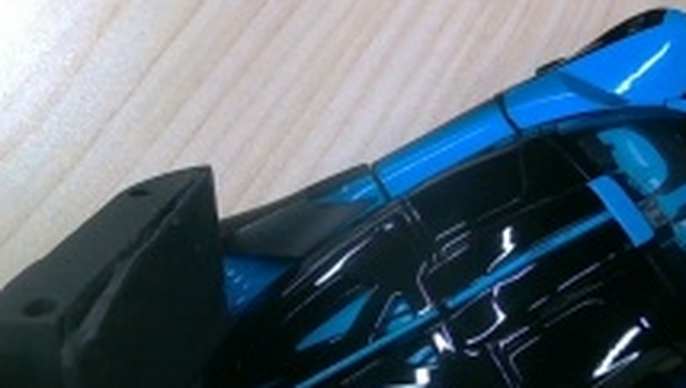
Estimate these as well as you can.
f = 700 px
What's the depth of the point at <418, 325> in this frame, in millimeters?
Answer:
Approx. 84 mm
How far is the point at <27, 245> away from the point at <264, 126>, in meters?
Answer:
Approx. 0.050 m
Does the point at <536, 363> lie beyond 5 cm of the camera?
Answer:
Yes
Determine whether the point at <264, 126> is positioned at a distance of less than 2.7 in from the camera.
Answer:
No
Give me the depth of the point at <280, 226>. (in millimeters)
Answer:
Approx. 96 mm
